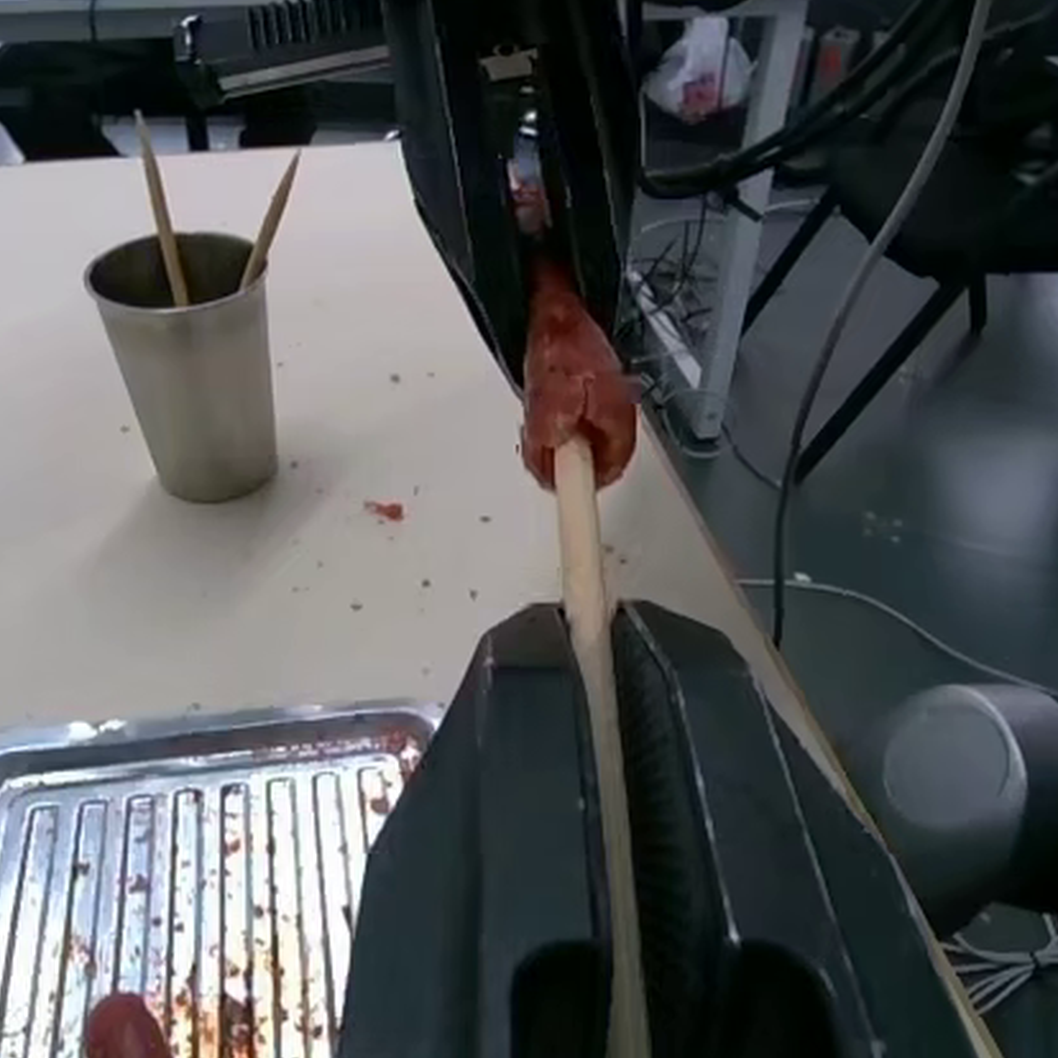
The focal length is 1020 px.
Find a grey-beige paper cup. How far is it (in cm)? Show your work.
Pixel: (195, 366)
Edges: (128, 390), (267, 339)
Size in the image = √((267 - 128)² + (390 - 339)²) = 148 px
Physical size ≈ 5.4 cm
Depth = focal length · physical size / size in the image = 1020 · 5.4 / 148 = 37.2 cm
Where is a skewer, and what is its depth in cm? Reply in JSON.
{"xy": [578, 532], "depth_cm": 10.5}
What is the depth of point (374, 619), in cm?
35.0
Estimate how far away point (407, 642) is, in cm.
34.1
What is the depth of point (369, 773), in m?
0.29
